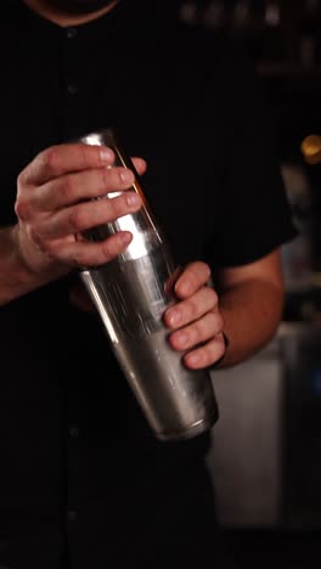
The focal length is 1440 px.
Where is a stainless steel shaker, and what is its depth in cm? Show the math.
Position in the image: (141, 319)
Opposite edges: (95, 134), (180, 438)
Size in pixels = √((180 - 95)² + (438 - 134)²) = 316 px
True size ≈ 27.5 cm
Distance = focal length · true size / size in pixels = 1440 · 27.5 / 316 = 125.3 cm
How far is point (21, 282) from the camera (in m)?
1.351
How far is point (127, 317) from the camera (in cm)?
124.7
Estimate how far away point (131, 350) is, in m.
1.261
